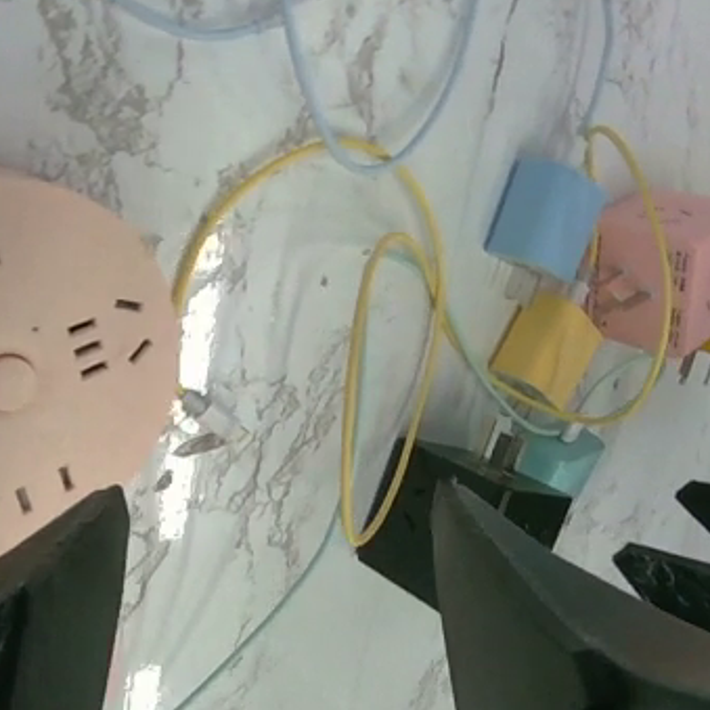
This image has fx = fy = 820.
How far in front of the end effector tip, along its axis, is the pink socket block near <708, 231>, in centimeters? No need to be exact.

21 cm

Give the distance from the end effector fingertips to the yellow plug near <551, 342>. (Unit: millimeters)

256 mm

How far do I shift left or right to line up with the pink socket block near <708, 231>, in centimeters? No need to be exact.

right 19 cm

